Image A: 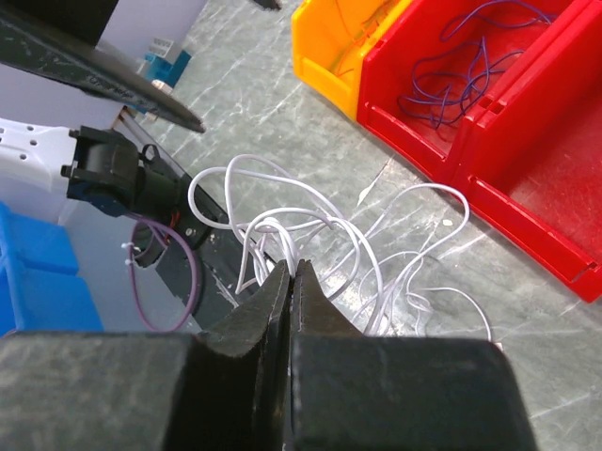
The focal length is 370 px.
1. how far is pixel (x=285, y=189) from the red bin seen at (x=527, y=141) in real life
roughly 24.5 centimeters
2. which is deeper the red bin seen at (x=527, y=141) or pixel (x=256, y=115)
Pixel (x=256, y=115) is more distant.
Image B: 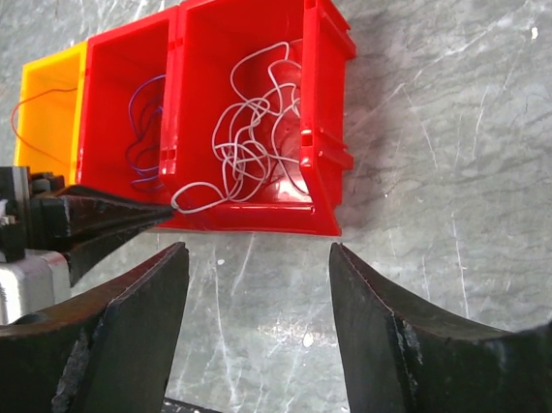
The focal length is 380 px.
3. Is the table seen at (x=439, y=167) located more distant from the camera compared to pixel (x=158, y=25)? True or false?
False
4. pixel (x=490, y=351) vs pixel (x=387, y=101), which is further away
Pixel (x=387, y=101) lies farther out.
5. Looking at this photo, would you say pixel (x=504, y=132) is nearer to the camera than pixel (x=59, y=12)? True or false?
True
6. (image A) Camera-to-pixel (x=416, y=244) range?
It's about 32.9 centimeters away.
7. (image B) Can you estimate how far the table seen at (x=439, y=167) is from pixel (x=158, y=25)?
Straight line: 24.7 centimeters.
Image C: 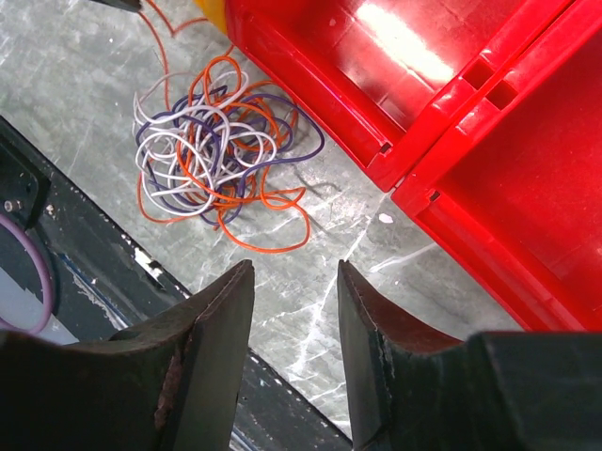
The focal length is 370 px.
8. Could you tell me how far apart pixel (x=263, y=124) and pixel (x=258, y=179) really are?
The distance is about 3.4 centimeters.
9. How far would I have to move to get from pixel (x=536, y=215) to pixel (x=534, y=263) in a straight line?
3.7 centimeters or so.
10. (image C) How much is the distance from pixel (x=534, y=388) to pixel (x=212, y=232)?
approx 24.4 centimeters
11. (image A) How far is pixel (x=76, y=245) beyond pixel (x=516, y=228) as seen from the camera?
By about 40.3 centimeters.
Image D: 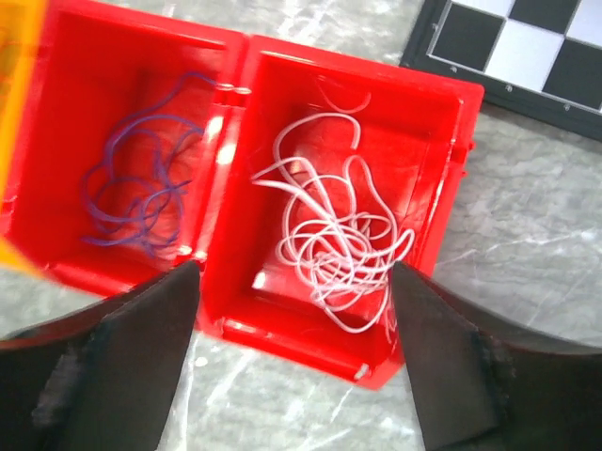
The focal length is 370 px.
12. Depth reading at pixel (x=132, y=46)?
Depth: 22.1 centimeters.
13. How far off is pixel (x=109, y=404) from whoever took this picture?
It's 7.9 centimeters away.
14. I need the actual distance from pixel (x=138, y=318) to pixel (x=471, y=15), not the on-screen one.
Somewhere around 25.1 centimeters.
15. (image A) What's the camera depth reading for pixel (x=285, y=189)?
I'd estimate 42.9 centimeters.
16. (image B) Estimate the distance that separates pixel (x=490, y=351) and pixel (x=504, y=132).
About 24.4 centimeters.
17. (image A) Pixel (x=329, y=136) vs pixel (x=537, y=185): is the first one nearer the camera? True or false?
False
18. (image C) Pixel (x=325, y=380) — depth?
I'd estimate 24.4 centimeters.
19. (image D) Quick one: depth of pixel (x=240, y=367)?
About 27.6 centimeters.
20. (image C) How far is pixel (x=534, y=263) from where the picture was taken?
Somewhere near 15.8 centimeters.
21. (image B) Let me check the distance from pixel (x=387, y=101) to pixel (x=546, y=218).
About 13.0 centimeters, straight-line.
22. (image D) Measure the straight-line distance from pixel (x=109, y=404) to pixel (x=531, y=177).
Best guess: 26.3 centimeters.
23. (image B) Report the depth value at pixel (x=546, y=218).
Estimated at 22.9 centimeters.
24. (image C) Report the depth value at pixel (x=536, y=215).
18.3 centimeters from the camera.
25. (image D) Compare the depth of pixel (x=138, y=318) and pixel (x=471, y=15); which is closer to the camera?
Looks like pixel (x=138, y=318).
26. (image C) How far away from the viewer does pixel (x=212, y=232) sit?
25.9 centimeters from the camera.
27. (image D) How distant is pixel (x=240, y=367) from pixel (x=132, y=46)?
They're about 22.9 centimeters apart.
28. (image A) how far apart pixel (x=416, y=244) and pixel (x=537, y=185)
I'd say 10.5 centimeters.
